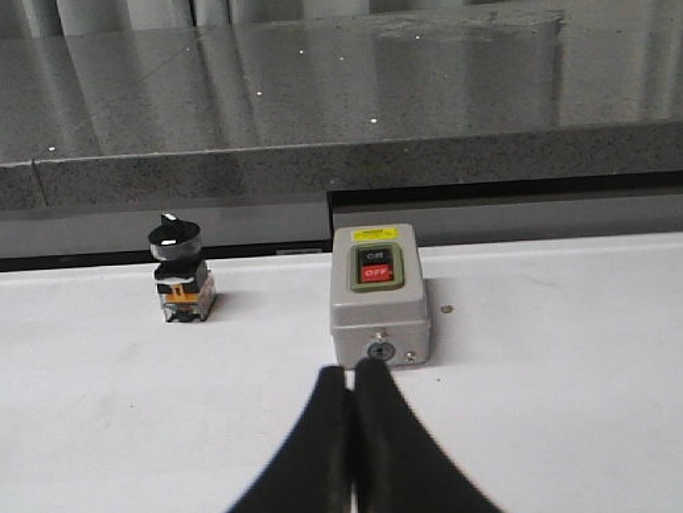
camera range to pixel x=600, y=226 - 49.1 centimetres
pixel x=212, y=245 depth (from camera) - 52.3 centimetres
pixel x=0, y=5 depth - 94.6 centimetres
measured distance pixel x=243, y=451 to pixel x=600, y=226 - 31.5 centimetres
